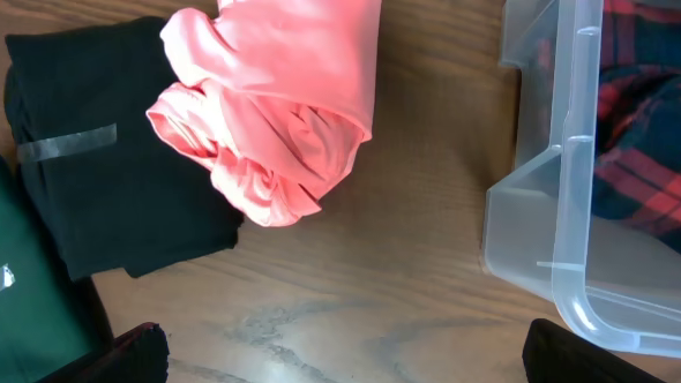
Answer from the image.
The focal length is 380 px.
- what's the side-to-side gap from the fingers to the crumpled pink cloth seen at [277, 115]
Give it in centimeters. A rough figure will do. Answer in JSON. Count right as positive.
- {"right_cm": -4}
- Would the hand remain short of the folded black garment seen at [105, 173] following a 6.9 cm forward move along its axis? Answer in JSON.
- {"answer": true}
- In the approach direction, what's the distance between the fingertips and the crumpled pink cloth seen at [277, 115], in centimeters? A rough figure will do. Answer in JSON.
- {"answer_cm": 18}
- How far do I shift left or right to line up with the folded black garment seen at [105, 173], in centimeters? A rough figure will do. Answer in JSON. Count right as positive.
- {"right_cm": -15}
